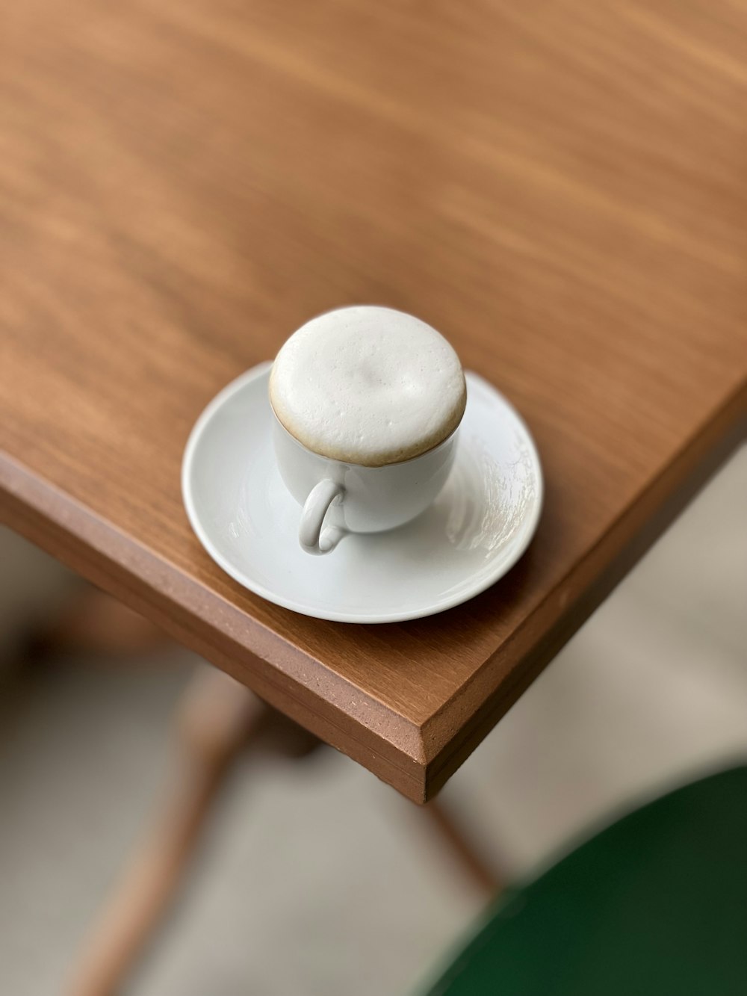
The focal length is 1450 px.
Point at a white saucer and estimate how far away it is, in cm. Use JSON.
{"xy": [361, 563], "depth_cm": 51.6}
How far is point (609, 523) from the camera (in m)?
0.549
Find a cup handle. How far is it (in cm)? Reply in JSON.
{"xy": [318, 517], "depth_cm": 48.0}
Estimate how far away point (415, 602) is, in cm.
50.0
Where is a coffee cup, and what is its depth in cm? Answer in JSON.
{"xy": [364, 421], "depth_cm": 47.0}
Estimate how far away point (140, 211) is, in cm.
65.2
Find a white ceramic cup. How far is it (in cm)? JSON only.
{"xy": [357, 490], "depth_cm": 48.4}
